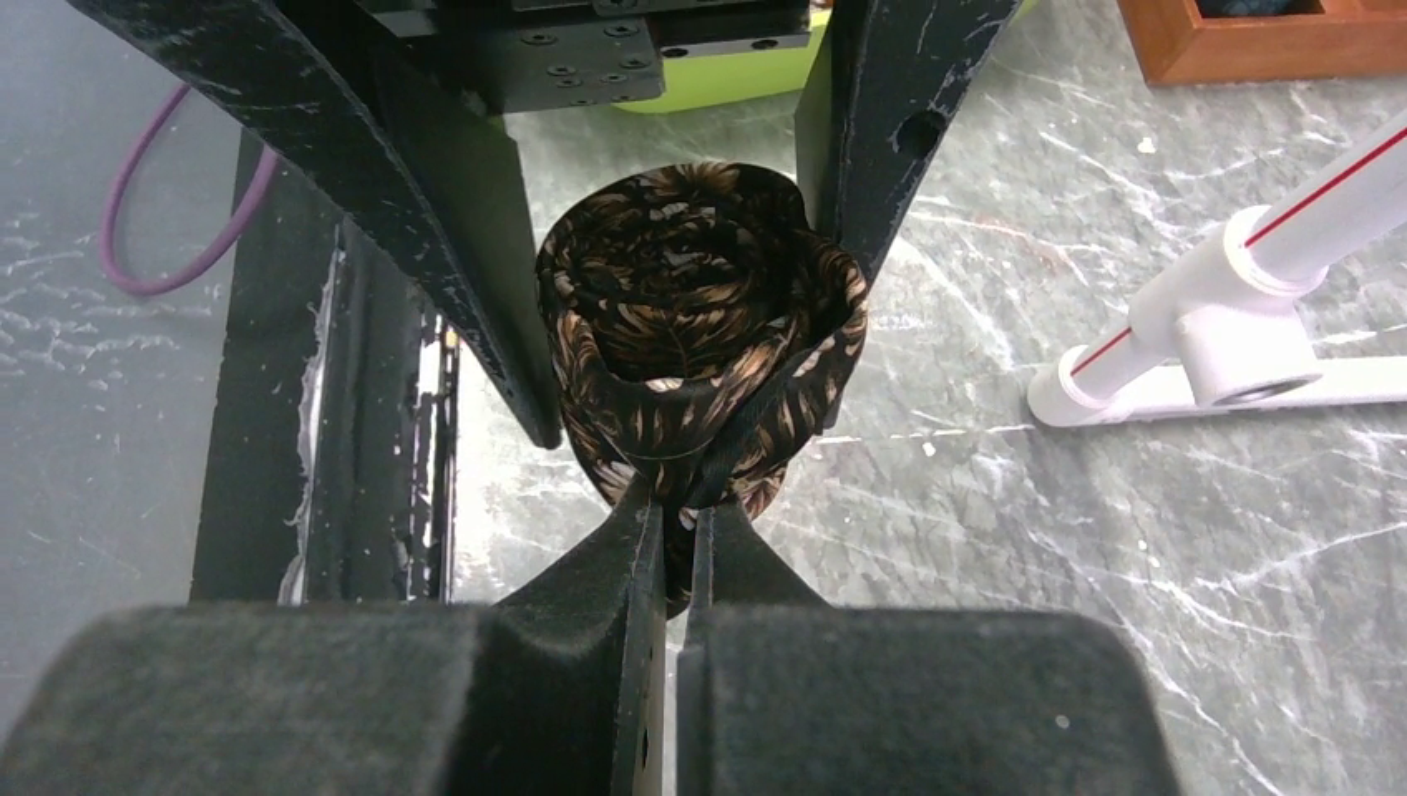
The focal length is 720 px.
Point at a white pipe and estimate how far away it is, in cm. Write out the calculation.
Location: (1346, 206)
Edge pixels: (1321, 172), (1368, 242)
Size in pixels = √((1368 - 1321)² + (242 - 172)²) = 84 px
True size ≈ 2.4 cm
Depth = focal length · true size / size in pixels = 720 · 2.4 / 84 = 20.6 cm
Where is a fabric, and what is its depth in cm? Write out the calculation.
Location: (701, 299)
Edge pixels: (571, 441), (858, 269)
Size in pixels = √((858 - 571)² + (441 - 269)²) = 335 px
True size ≈ 5.9 cm
Depth = focal length · true size / size in pixels = 720 · 5.9 / 335 = 12.7 cm
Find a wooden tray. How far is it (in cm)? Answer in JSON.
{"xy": [1341, 40], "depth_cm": 45.3}
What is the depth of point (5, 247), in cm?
41.1
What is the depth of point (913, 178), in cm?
11.9
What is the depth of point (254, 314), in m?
0.40
